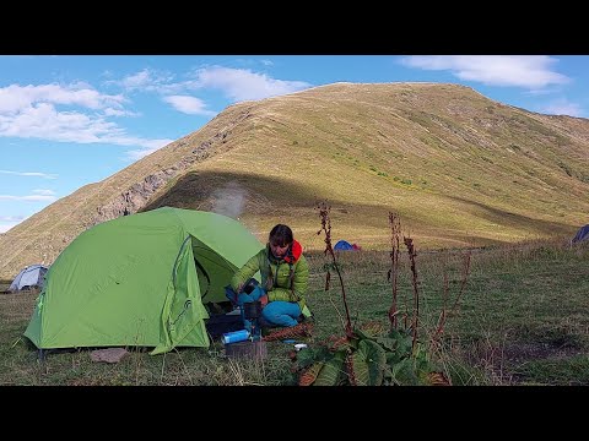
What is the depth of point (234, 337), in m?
7.82
